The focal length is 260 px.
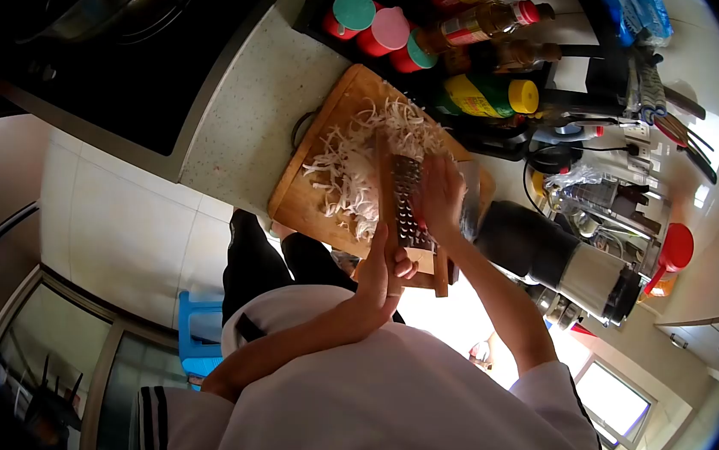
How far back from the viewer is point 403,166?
440mm

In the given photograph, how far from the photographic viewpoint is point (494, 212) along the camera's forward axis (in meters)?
0.663

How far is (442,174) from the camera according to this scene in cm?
33.4

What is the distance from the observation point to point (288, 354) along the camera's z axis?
0.265 metres

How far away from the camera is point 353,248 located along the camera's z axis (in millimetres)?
526

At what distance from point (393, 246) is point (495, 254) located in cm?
42.7

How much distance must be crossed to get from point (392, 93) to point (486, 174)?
1.113 feet

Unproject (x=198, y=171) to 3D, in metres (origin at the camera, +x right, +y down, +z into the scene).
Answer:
(-0.279, -0.091, 0.388)

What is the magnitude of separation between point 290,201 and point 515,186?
70.0 centimetres

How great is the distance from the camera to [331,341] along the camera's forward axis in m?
0.284

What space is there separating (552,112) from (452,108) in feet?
0.705

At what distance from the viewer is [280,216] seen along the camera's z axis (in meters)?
0.453

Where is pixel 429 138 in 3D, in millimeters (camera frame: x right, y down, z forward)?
(141, -174, 497)

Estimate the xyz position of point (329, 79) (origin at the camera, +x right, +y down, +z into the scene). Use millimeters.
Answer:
(-55, -260, 420)

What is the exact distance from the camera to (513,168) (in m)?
0.720

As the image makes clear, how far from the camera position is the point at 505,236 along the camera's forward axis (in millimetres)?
598

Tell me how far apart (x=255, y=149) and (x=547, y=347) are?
55.8 cm
